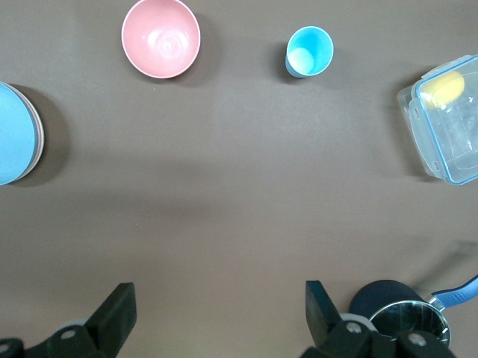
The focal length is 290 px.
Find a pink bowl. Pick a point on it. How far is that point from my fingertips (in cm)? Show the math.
Where the fingertips would meet: at (221, 285), depth: about 16.4 cm
Pink bowl: at (160, 31), depth: about 52.8 cm
Ahead = object depth - fingertip depth = 52.8 - 16.4 = 36.4 cm
Right of the fingertips: about -13.7 cm
Down from the fingertips: about -33.3 cm
Straight-line distance = sqrt(ahead^2 + right^2 + down^2) = sqrt(36.4^2 + (-13.7)^2 + (-33.3)^2) = 51.2 cm
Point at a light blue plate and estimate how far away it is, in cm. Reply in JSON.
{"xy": [19, 137], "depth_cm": 54.4}
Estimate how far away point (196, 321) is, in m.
0.643
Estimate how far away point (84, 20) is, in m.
0.537
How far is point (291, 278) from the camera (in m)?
0.626
